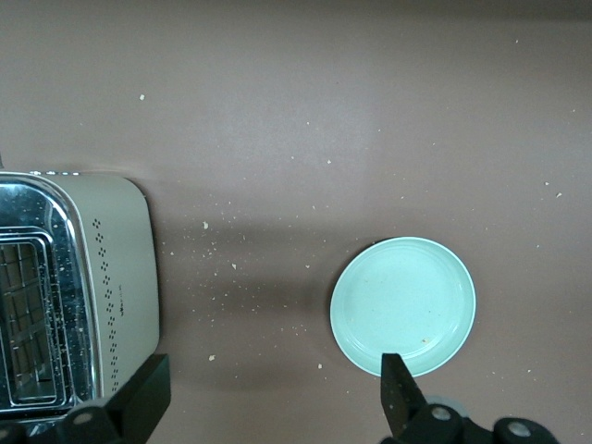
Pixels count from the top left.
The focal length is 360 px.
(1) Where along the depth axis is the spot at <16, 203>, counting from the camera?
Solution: Depth: 28 cm.
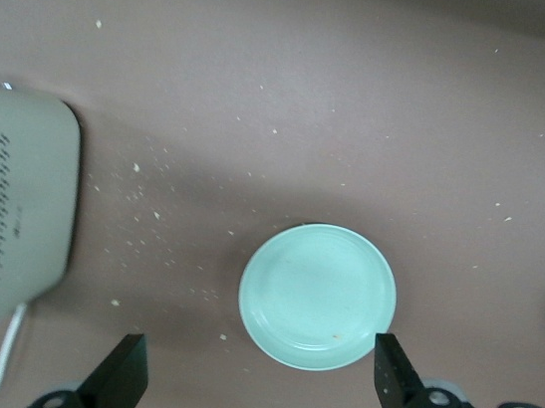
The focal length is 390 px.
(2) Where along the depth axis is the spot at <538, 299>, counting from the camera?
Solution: Depth: 51 cm.
